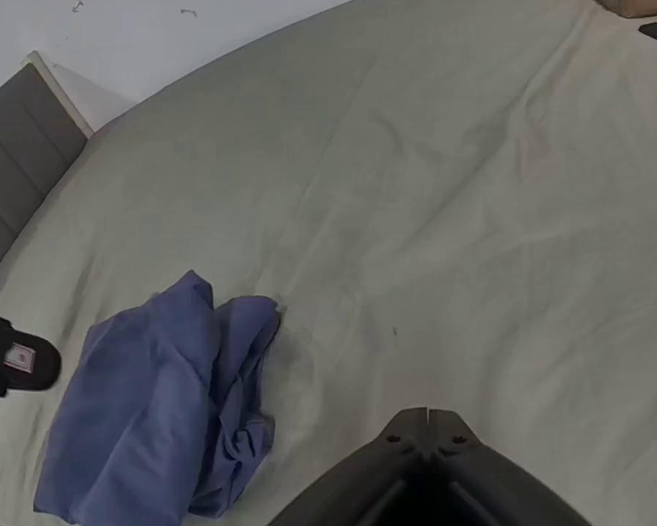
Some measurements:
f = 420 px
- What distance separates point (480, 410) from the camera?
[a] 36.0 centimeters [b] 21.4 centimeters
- [b]
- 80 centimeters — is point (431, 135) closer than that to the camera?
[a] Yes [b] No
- [a]
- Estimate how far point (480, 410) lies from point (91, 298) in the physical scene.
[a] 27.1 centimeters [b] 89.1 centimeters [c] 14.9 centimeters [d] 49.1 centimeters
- [d]
